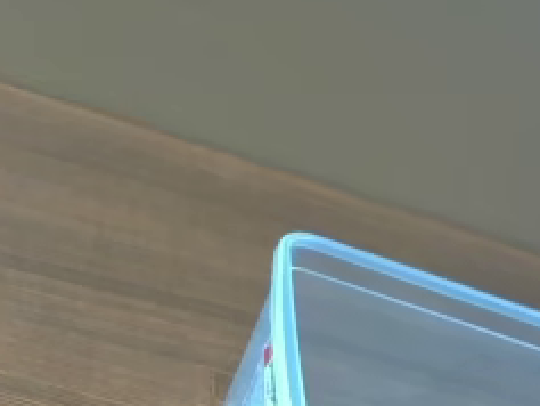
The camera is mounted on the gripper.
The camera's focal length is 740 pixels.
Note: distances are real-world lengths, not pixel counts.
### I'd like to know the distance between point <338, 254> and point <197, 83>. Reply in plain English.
Estimated: 323 mm.

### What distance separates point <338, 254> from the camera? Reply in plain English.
It's about 331 mm away.

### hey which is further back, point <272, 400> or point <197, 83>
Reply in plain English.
The more distant is point <197, 83>.

